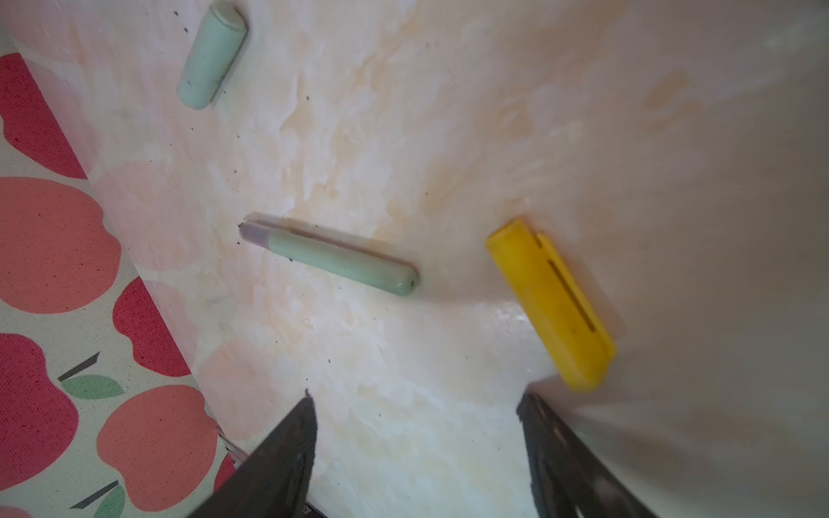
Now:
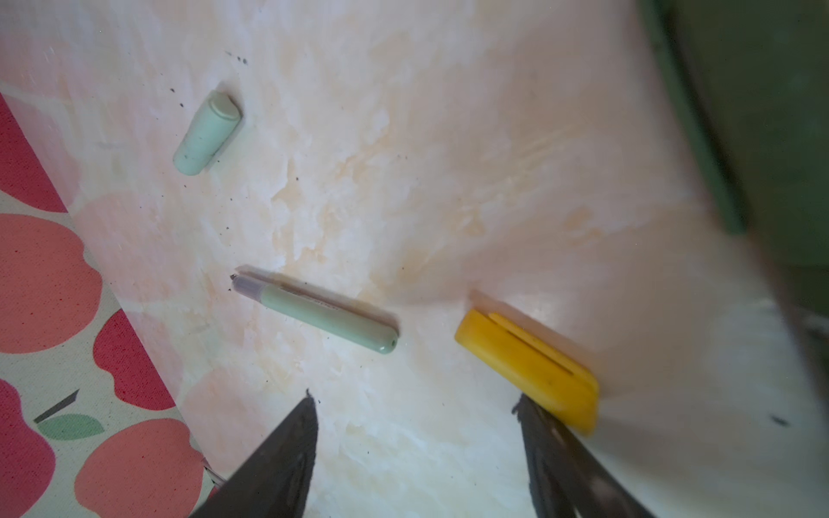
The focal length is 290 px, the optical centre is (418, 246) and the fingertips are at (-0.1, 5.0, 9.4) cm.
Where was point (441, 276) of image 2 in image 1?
[472, 198]
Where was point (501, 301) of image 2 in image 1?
[547, 221]
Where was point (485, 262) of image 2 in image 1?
[531, 171]
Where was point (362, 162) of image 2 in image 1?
[382, 62]
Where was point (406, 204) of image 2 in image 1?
[433, 109]
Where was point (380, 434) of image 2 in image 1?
[393, 394]
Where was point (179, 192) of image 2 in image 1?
[186, 136]
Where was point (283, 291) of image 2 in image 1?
[292, 235]
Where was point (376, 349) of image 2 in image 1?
[393, 290]
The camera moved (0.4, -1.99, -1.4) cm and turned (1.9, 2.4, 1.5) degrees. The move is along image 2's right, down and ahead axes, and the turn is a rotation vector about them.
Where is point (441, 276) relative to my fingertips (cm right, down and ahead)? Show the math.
Same point in image 1: (472, 198)
Lens distortion: small
Corrected for the turn = (472, 198) rotated by (-1.9, -2.4, -1.5) degrees = (458, 207)
Disparity in y = 207 − 276 = -69 px
Pixels from centre = 207 − 246 = -39 px
Depth = (focal length × move down − pixels from centre × move ahead) / disparity = (290 × (-1.99) − (-39) × (-1.4)) / (-69) = (-577.1 − 54.6) / (-69) = -631.7 / (-69) = 9.2 cm
Right of the camera = (x − centre x) × depth / focal length = (441 − 418) × 9.2 / 290 = 0.7 cm
Down from the camera = (y − centre y) × depth / focal length = (276 − 246) × 9.2 / 290 = 1.0 cm
Offset = (right, down, depth) − fingertips = (0.7, 1.0, 9.2) − (-0.1, 5.0, 9.4) = (0.8, -4.0, -0.2) cm
If I closed now, would that point be between the fingertips? no
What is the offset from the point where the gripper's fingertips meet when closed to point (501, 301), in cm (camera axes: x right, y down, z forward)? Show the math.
Same point in image 1: (547, 221)
Lens distortion: small
Corrected for the turn = (547, 221) rotated by (-1.9, -2.4, -1.5) degrees = (532, 228)
Disparity in y = 228 − 301 = -73 px
Pixels from centre = 228 − 246 = -18 px
Depth = (focal length × move down − pixels from centre × move ahead) / disparity = (290 × (-1.99) − (-18) × (-1.4)) / (-73) = (-577.1 − 25.2) / (-73) = -602.3 / (-73) = 8.3 cm
Right of the camera = (x − centre x) × depth / focal length = (501 − 418) × 8.3 / 290 = 2.4 cm
Down from the camera = (y − centre y) × depth / focal length = (301 − 246) × 8.3 / 290 = 1.6 cm
Offset = (right, down, depth) − fingertips = (2.4, 1.6, 8.3) − (-0.1, 5.0, 9.4) = (2.5, -3.4, -1.1) cm
If I closed now, would that point be between the fingertips? no
